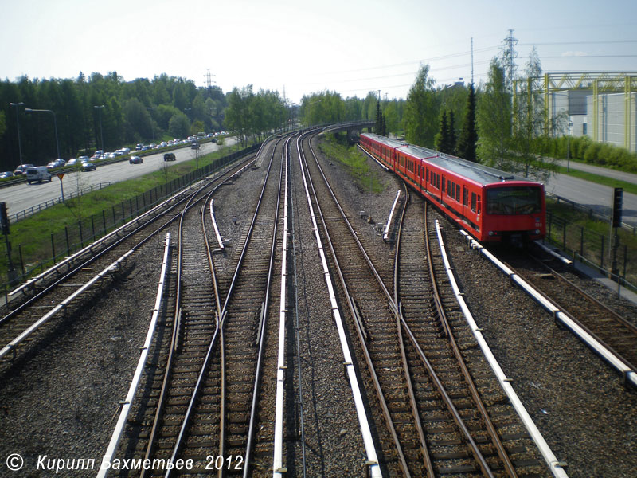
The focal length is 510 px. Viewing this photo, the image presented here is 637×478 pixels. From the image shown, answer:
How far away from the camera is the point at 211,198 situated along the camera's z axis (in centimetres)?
2798

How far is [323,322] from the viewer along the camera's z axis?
11.0m

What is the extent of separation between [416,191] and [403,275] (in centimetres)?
1440

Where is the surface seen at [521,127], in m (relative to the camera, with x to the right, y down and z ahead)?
(11.51, -6.28, 28.94)

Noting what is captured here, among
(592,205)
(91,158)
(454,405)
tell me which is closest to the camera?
(454,405)

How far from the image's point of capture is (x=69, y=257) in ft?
55.0

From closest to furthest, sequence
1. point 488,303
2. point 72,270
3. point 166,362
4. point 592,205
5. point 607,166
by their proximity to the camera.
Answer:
point 166,362, point 488,303, point 72,270, point 592,205, point 607,166

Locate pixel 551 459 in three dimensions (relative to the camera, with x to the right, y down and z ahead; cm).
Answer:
(287, 271, 630)

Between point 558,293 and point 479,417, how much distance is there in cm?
598

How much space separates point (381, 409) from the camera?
779cm

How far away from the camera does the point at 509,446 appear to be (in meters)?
6.83

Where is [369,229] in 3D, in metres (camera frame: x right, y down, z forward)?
(1.96, -0.35, 19.50)

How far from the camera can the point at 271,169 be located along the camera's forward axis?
40.6m

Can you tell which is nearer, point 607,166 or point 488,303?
point 488,303

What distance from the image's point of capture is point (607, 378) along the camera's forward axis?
8.45 m

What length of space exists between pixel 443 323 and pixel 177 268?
8442mm

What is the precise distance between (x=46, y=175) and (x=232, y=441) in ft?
154

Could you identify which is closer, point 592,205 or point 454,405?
point 454,405

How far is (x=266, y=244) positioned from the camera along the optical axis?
1789cm

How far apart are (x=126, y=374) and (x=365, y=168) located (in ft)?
110

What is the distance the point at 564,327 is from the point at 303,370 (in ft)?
17.9

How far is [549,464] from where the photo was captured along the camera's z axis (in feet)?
20.7

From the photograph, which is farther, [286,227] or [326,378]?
[286,227]
